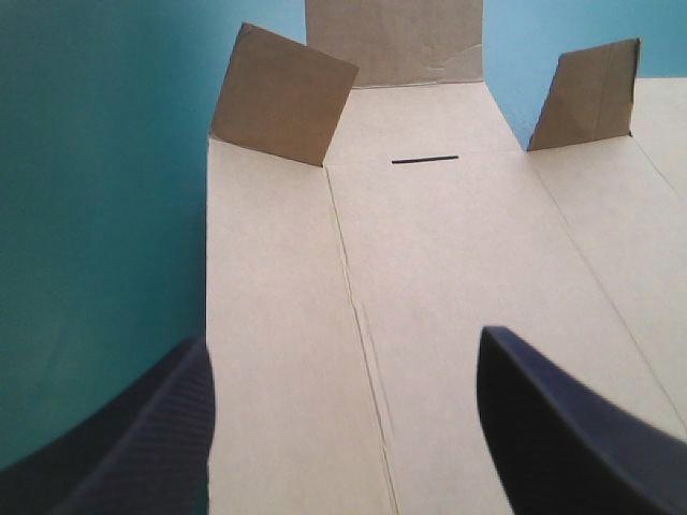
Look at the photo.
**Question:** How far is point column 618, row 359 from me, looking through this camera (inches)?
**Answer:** Estimated at 13.5 inches.

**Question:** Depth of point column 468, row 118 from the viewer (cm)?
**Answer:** 50.3 centimeters or so.

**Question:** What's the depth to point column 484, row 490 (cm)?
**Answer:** It's about 29.1 centimeters away.

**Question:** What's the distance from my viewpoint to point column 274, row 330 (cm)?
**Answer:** It's 34.8 centimeters away.

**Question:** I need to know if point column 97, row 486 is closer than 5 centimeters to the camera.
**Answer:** no

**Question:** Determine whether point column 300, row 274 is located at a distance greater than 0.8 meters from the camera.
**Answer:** no

